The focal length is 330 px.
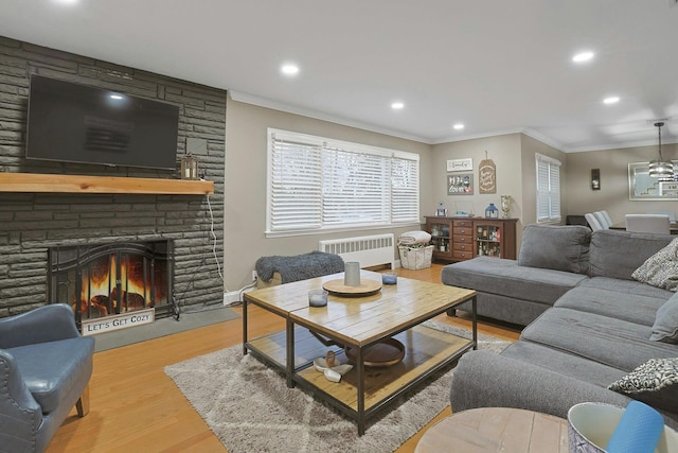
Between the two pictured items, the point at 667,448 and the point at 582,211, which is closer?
the point at 667,448

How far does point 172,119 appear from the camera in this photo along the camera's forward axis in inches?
134

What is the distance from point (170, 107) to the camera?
134 inches

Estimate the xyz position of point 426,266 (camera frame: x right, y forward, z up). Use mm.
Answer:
(1610, 6156, -742)

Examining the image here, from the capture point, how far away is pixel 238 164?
4.03 meters

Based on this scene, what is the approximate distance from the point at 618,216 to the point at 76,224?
32.7 ft

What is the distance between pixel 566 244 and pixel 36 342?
4106mm

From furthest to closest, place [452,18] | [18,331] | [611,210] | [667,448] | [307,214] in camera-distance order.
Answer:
[611,210] > [307,214] > [452,18] > [18,331] > [667,448]

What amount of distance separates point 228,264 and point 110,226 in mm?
1249

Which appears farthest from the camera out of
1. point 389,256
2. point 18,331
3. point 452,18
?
point 389,256

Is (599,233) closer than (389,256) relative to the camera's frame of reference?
Yes

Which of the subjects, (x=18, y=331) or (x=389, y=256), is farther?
(x=389, y=256)

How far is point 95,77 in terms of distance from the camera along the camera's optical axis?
3.10 meters

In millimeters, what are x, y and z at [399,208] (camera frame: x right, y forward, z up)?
(1149, 6305, 340)

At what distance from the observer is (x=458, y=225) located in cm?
630

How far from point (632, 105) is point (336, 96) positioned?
164 inches

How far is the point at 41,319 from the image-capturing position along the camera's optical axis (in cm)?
179

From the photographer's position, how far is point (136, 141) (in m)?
3.21

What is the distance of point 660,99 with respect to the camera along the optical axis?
4379 mm

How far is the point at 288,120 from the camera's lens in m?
4.52

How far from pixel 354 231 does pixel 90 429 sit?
4100 mm

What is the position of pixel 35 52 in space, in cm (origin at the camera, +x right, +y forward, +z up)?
(-257, 283, 147)

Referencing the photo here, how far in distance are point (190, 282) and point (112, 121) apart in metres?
1.75
